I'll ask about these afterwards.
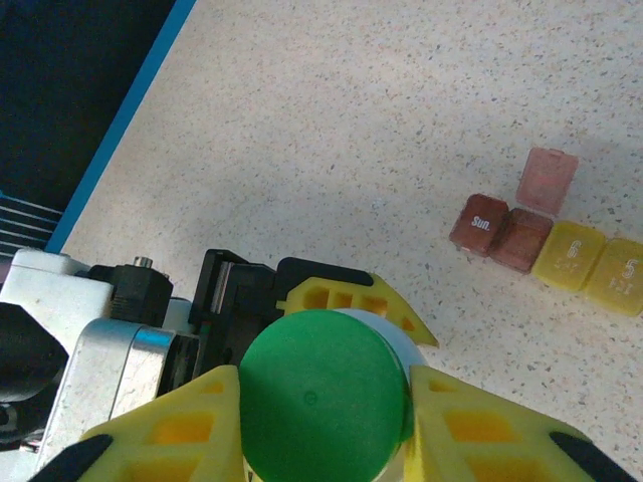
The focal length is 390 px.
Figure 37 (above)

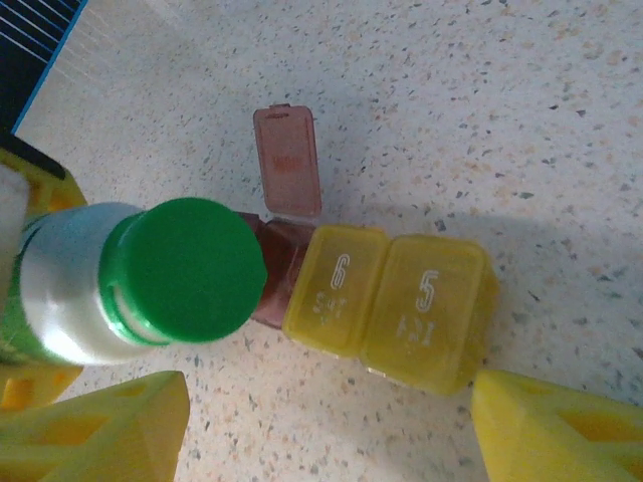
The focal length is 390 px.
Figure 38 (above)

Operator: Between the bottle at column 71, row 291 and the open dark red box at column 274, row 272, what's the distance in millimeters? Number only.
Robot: 60
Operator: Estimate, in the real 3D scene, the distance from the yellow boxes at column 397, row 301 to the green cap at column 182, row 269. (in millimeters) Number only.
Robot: 58
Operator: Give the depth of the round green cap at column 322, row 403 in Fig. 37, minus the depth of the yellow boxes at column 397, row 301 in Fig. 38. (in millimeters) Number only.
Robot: -36
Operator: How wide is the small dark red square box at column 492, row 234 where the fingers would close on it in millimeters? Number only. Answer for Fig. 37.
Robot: 29
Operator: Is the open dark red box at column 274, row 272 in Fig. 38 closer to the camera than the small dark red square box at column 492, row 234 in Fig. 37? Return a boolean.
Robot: true
